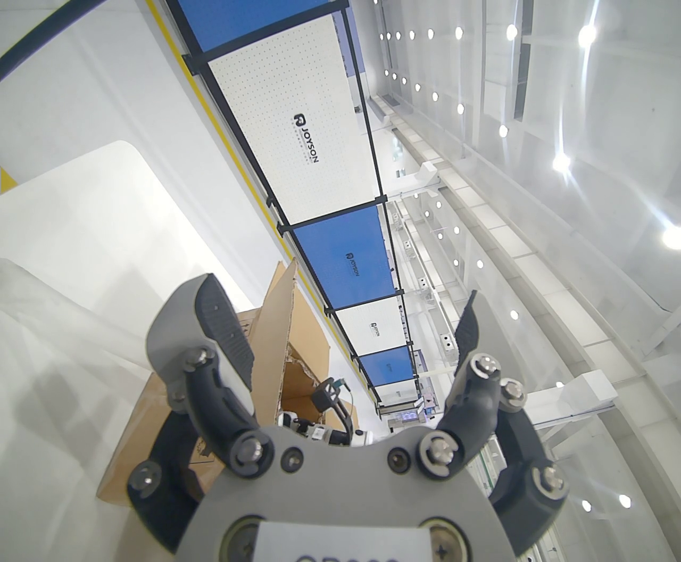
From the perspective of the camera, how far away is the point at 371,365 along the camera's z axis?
187.07 inches

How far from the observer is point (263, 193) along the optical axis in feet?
8.240

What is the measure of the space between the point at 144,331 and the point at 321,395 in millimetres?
286

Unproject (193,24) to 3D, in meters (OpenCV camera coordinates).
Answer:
(-1.015, -1.686, 1.522)

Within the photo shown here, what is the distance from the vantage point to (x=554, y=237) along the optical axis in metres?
7.112

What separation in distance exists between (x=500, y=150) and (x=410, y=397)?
8320 millimetres

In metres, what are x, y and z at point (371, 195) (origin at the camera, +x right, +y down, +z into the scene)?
(0.238, -0.855, 2.519)

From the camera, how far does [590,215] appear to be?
19.694 ft

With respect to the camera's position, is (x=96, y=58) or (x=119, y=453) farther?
(x=96, y=58)

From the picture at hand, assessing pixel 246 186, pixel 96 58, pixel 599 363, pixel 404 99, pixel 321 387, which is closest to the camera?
pixel 321 387

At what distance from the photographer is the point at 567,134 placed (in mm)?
6030

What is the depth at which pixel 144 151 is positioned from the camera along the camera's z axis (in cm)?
116.4

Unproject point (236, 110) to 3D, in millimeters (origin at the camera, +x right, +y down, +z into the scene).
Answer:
(-867, -1332, 1921)

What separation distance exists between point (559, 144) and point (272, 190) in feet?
26.044

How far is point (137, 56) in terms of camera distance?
1.208 meters

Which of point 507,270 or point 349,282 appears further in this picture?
point 507,270

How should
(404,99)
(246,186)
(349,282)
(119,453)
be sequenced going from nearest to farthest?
(119,453)
(246,186)
(349,282)
(404,99)

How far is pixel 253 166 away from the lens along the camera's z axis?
224.0 centimetres

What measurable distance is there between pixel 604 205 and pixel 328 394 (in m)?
8.273

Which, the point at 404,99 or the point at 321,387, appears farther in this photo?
the point at 404,99

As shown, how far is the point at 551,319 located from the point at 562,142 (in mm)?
4762

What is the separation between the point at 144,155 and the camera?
45.90 inches

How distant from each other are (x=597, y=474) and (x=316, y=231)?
910.7 cm
